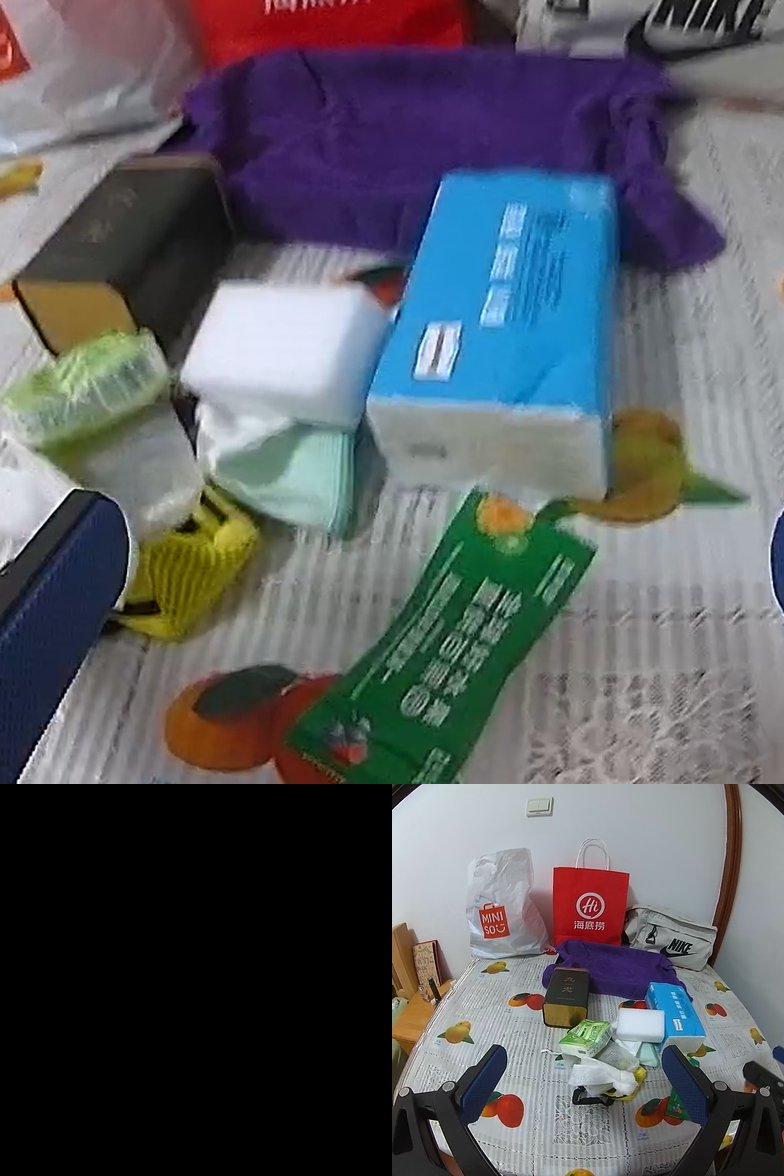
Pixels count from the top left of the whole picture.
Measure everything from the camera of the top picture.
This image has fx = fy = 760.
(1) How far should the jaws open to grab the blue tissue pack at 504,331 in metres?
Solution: Probably around 0.088 m.
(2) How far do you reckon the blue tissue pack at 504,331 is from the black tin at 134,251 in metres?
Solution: approx 0.197 m
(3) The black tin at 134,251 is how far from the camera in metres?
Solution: Around 0.362 m.
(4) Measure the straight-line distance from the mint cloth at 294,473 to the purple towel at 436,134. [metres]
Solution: Estimated: 0.300 m.
